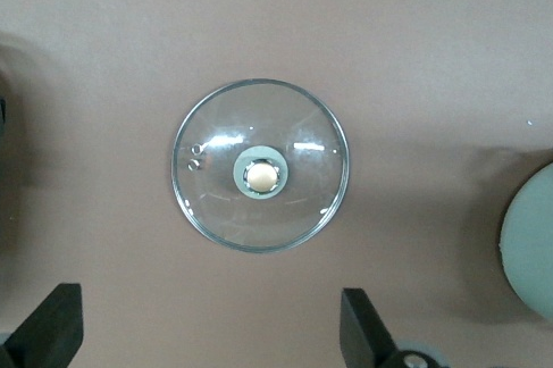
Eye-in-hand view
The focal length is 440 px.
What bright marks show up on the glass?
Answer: White streaks of reflected light
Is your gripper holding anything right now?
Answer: No, the gripper doesn't appear to be holding anything.
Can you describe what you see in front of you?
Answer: A round, clear glass lid with a metal rim and a central knob lies on a plain beige-grey surface. A pale green rounded object is partly in view at the right edge. Dark gripper fingers reach in from the bottom of the view.
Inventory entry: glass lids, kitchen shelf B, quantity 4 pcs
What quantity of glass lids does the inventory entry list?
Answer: 4 pcs
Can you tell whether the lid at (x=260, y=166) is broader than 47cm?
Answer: nope
